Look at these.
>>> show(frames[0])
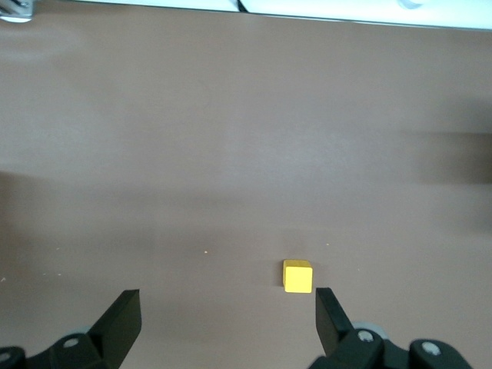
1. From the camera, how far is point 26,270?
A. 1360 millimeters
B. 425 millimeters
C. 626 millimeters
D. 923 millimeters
C
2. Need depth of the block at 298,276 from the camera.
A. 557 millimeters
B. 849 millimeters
A
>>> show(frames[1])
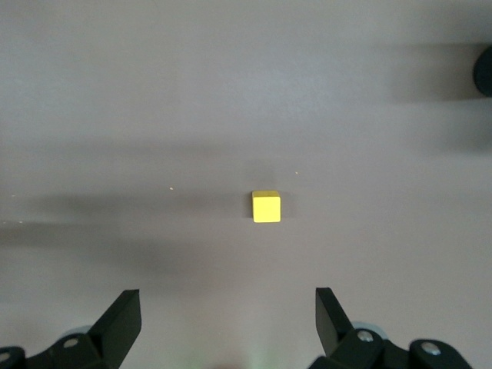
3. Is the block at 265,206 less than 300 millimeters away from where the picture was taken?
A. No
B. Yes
A
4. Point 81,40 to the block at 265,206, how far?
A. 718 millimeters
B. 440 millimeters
B
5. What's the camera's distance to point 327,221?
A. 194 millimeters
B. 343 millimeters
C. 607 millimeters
C
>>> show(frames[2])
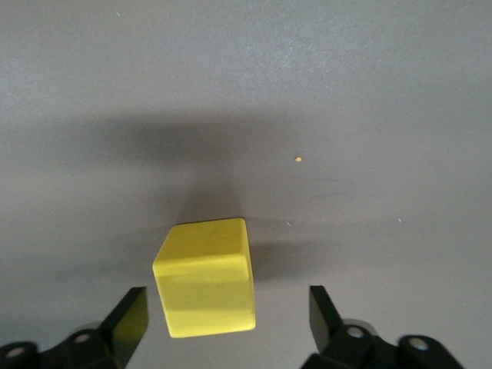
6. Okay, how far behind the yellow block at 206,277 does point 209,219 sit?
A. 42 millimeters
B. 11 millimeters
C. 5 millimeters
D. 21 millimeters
A
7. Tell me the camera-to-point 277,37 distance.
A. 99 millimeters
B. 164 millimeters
B
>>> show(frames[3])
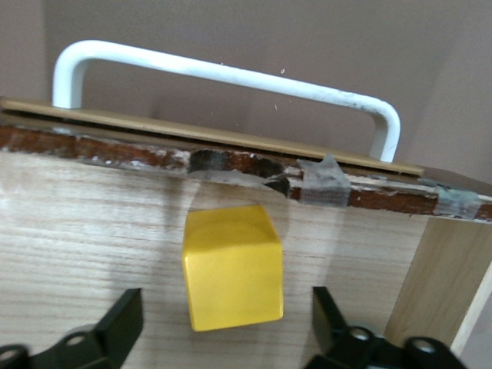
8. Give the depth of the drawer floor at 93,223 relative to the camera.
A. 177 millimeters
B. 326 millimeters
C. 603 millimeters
A
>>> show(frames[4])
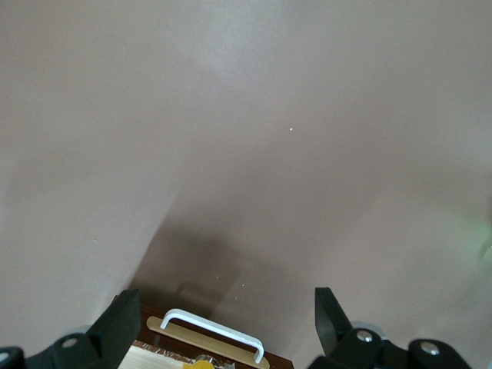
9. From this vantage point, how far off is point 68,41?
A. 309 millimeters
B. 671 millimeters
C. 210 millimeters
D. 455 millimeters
D
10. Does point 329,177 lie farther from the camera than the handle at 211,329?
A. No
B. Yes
B
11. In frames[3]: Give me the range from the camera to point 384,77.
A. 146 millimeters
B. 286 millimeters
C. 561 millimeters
B
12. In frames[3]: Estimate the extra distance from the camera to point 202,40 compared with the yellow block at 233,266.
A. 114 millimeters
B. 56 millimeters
A
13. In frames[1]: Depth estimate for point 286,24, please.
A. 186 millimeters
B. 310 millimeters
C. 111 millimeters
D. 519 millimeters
D
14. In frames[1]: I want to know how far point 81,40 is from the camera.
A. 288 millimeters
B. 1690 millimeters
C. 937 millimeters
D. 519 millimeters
D
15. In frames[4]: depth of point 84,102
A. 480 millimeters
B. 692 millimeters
A
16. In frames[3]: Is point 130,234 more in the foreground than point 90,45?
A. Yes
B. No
B
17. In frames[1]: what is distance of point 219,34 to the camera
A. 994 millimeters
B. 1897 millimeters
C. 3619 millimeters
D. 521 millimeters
D
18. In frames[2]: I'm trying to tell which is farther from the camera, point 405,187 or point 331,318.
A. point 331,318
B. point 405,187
B
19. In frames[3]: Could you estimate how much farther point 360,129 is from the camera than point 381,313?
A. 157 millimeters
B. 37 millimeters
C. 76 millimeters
C
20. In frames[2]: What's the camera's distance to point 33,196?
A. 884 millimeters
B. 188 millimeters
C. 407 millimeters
B
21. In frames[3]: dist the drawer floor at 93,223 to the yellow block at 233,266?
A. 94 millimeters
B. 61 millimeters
A
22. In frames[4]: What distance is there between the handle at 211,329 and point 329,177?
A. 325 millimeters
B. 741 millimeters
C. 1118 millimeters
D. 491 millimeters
A
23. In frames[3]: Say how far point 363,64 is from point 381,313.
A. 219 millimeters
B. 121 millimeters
A
